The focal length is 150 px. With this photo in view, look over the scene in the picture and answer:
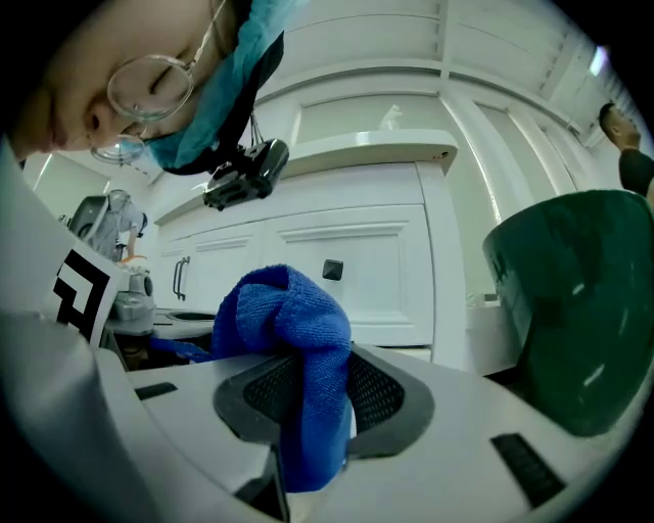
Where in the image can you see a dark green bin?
(572, 307)

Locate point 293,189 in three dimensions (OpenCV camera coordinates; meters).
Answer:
(-0.069, -0.158, 0.291)

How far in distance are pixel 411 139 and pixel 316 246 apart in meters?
0.26

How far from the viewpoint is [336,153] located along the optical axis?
0.24m

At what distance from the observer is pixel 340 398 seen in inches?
3.07

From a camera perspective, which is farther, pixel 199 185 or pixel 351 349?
pixel 199 185

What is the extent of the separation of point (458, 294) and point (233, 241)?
1.424 ft

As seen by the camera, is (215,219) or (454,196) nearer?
(215,219)

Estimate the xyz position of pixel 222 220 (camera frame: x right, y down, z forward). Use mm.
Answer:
(-266, -119, 337)

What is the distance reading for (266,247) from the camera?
28.2 centimetres

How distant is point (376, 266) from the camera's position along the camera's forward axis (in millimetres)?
234

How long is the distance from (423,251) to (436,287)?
0.188ft

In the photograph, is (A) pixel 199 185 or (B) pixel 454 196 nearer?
(A) pixel 199 185

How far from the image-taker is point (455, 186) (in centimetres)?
85.5

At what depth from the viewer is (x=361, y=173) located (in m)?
0.26

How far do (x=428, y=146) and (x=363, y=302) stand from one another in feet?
0.96

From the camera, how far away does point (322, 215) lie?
262mm

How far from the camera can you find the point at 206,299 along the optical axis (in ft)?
1.04
